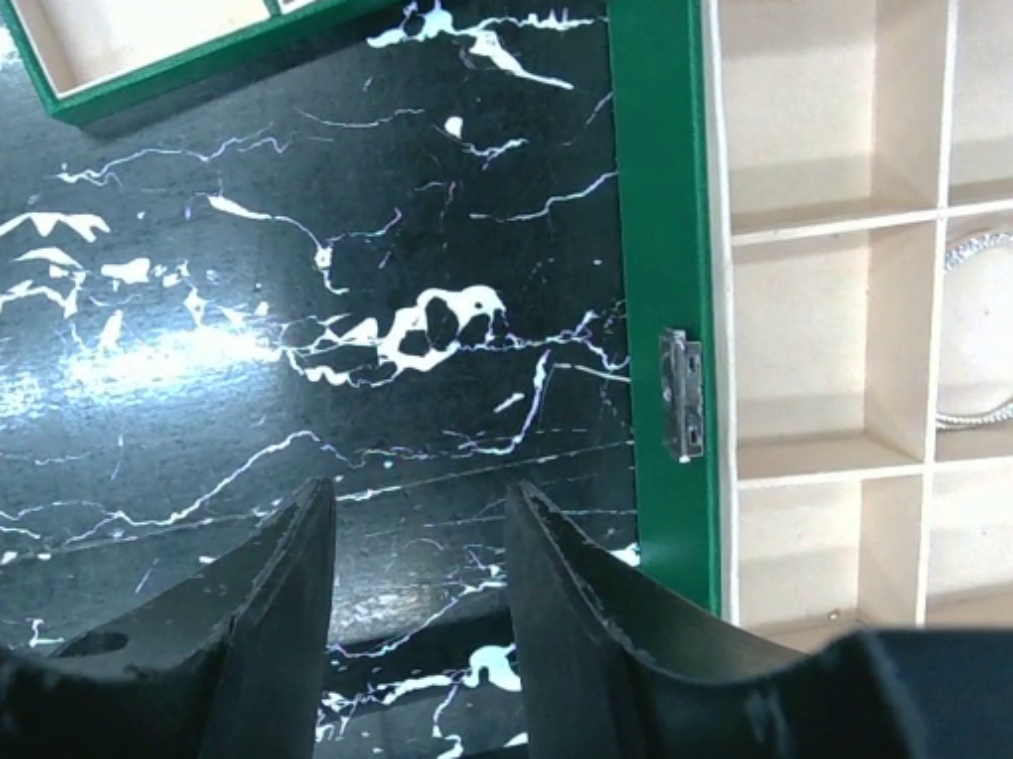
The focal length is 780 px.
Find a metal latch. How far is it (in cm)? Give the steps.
Position in the image: (682, 394)
Edge pixels: (683, 330), (683, 461)
Apparent span = 461 - 330 = 131 px
Actual span ≈ 3.6 cm
Distance = focal length · actual span / apparent span = 780 · 3.6 / 131 = 21.4 cm
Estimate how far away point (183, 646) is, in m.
0.072
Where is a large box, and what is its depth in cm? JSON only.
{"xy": [658, 209], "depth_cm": 22.4}
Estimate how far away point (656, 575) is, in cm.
26.9
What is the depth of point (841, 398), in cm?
27.1
